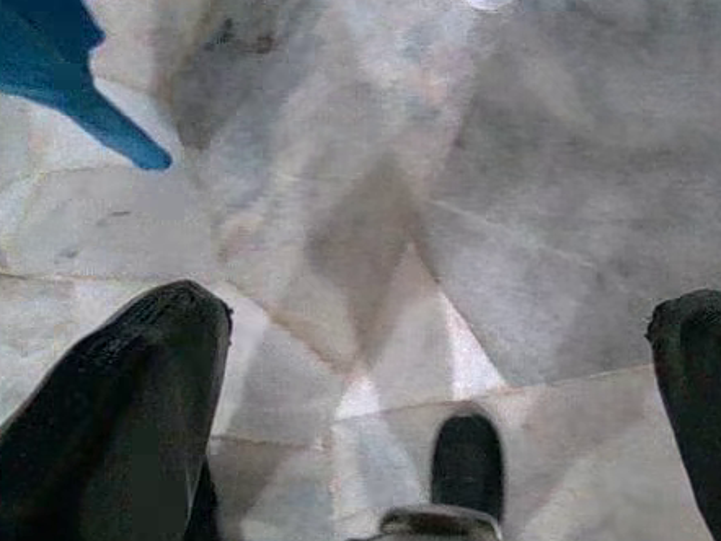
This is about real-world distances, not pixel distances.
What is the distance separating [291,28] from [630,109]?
0.355 m

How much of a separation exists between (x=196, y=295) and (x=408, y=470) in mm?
582

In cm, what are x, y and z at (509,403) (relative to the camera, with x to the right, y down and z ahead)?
(14.5, 12.9, 62.5)

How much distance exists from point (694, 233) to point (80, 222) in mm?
626

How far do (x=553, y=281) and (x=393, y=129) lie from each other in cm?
22.0

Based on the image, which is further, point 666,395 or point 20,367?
point 20,367

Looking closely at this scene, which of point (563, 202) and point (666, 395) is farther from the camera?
point (563, 202)

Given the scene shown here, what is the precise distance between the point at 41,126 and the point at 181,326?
2.480 ft

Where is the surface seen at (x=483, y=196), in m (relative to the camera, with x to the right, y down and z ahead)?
(0.122, -0.073, 0.645)

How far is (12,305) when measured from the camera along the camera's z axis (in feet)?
2.409

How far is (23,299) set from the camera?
0.733 meters

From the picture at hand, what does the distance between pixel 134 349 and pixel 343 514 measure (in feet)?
2.033

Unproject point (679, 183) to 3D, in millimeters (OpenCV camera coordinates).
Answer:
(306, -84, 608)

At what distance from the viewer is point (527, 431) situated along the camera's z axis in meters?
0.620

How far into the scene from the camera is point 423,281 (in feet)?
2.137

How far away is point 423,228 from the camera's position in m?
0.655

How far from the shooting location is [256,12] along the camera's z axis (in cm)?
71.0

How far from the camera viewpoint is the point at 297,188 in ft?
2.245

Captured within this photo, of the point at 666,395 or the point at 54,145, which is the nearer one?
the point at 666,395

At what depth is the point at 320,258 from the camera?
26.54 inches

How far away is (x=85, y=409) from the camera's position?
6.5cm
